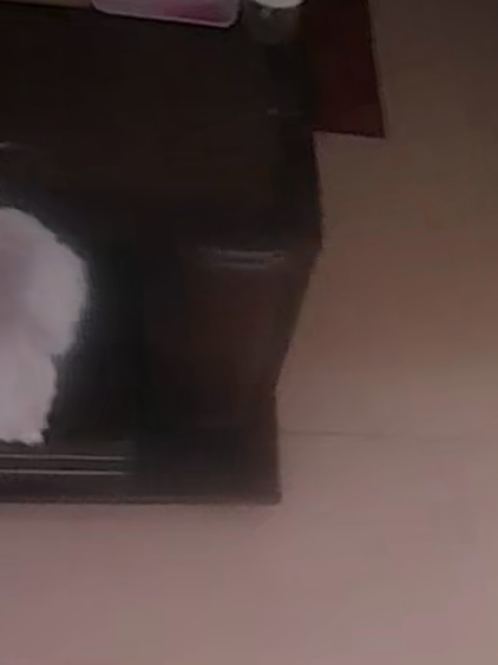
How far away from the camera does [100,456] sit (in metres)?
1.20

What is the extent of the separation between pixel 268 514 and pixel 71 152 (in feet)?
2.36

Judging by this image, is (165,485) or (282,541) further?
(282,541)

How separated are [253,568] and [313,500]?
0.16 metres

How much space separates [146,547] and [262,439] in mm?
283

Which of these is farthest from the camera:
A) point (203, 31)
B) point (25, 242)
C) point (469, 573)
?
point (469, 573)

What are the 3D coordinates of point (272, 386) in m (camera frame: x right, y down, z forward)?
(0.035, 0.079, 1.232)

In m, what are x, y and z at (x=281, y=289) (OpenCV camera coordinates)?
(0.046, -0.061, 1.151)

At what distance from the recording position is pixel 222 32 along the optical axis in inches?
44.11

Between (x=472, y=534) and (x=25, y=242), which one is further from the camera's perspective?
(x=472, y=534)

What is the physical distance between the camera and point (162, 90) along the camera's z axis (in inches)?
44.90

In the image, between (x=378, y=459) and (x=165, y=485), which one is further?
(x=378, y=459)

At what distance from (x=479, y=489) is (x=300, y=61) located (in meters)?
0.81

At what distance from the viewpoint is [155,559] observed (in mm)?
1364

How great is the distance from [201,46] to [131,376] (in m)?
0.50

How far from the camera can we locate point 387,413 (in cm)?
154.7

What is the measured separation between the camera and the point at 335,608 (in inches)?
54.37

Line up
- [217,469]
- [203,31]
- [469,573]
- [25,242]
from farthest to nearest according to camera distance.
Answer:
1. [469,573]
2. [217,469]
3. [203,31]
4. [25,242]

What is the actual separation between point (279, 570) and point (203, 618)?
14.7cm

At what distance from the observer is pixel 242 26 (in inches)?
44.22

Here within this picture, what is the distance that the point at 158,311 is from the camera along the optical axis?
121.9cm

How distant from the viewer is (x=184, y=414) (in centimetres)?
128.2

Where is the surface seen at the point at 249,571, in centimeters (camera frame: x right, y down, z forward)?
(0.2, 39.6, 138.7)
